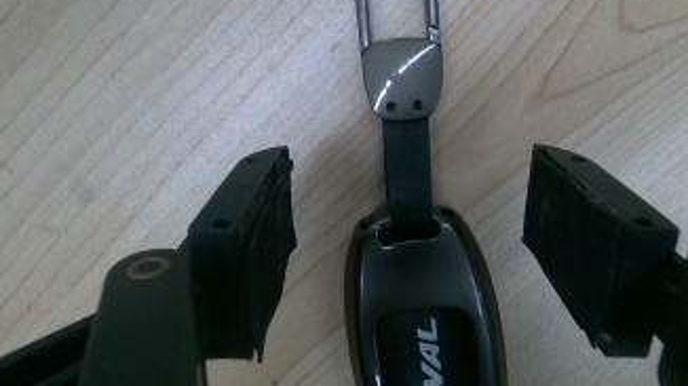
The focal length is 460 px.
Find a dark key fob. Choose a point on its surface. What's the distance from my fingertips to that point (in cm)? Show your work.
Where the fingertips would meet: at (402, 184), depth ≈ 11.4 cm
Dark key fob: at (421, 300), depth ≈ 11.5 cm
Forward = object depth - fingertip depth = 11.5 - 11.4 = 0.1 cm
Right of the fingertips ≈ 0.5 cm
Down from the fingertips ≈ 2.9 cm
Distance = √(forward² + right² + down²) = √(0.1² + 0.5² + 2.9²) = 2.9 cm
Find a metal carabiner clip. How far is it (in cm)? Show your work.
Location: (402, 60)
Edges: (359, 40), (438, 34)
Size in the image = √((438 - 359)² + (40 - 34)²) = 79 px
Real size ≈ 2.1 cm
Distance from the camera = focal length · real size / size in the image = 460 · 2.1 / 79 = 12.2 cm
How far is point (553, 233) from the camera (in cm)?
8.8
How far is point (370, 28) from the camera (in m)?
0.12
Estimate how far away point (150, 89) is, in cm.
13.0
